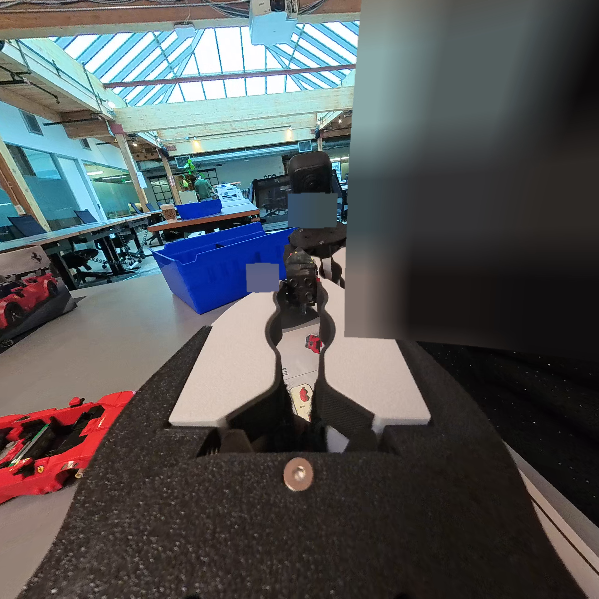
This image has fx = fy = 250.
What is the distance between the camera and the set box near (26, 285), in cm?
47.7 centimetres from the camera.
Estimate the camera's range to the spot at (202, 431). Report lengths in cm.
6.2 centimetres from the camera.
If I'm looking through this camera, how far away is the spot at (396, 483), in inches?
I'd say 1.9 inches.
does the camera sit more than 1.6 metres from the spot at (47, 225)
yes
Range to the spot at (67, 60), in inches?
Looks like 177.7 inches.
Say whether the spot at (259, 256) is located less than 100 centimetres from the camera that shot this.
yes
